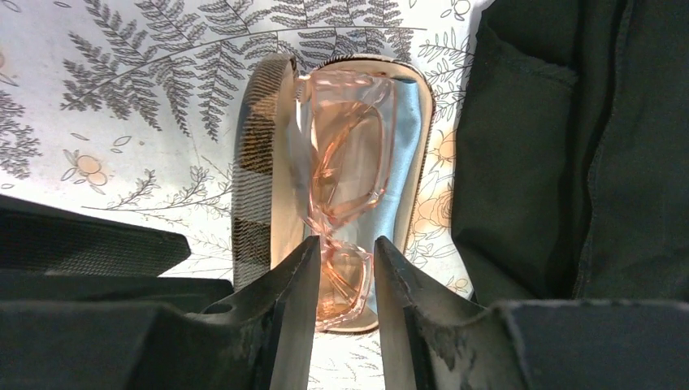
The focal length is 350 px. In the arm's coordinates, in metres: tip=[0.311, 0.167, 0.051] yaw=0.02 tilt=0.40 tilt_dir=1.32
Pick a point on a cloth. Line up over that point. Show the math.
Cloth: at (570, 197)
Where the gripper would land: (344, 232)
Offset right in the picture: about 0.128 m
Offset up in the picture: about -0.004 m
Picture right, in the arm's axes = (cos(yaw), sin(yaw)) = (cos(0.02), sin(0.02)) = (1.000, 0.020)
Picture up, in the arm's axes = (-sin(yaw), cos(yaw)) = (-0.020, 1.000)
Move = offset right * picture right + offset up * picture up = 0.128 * (1.000, 0.020) + (-0.004) * (-0.020, 1.000) = (0.128, -0.001) m
New position = tip + move = (0.311, 0.167) + (0.128, -0.001) = (0.439, 0.166) m
Length of the move = sqrt(0.128^2 + (-0.001)^2) = 0.128 m
Already lined up (within 0.02 m)? 0.128 >= 0.02, so no
